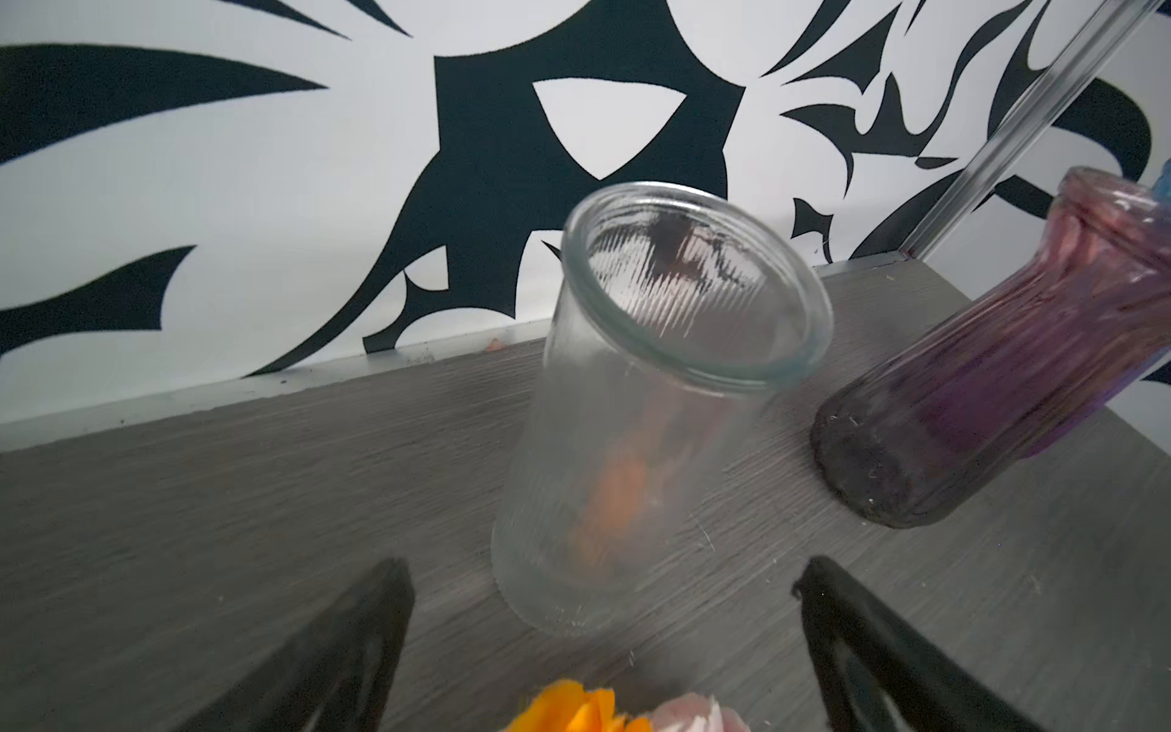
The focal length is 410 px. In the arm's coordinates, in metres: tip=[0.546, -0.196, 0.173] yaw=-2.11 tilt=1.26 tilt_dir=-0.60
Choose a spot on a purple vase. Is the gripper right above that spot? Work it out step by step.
Purple vase: at (998, 382)
Spot straight below the gripper: (531, 696)
Error right in the picture ≈ 0.230 m
Error up in the picture ≈ 0.116 m
Picture right, in the arm's axes = (cos(yaw), sin(yaw)) = (cos(-2.11), sin(-2.11)) = (-0.513, -0.858)
Picture up, in the arm's axes = (-sin(yaw), cos(yaw)) = (0.858, -0.513)
Move = error right · picture right + error up · picture up = 0.230 · (-0.513, -0.858) + 0.116 · (0.858, -0.513) = (-0.018, -0.257) m
Goal = tip + move = (0.546, -0.196) + (-0.018, -0.257) = (0.528, -0.453) m
Distance to move = √((-0.018)² + (-0.257)²) = 0.258 m
Lined up (within 0.02 m)? 0.258 ≥ 0.02, so no
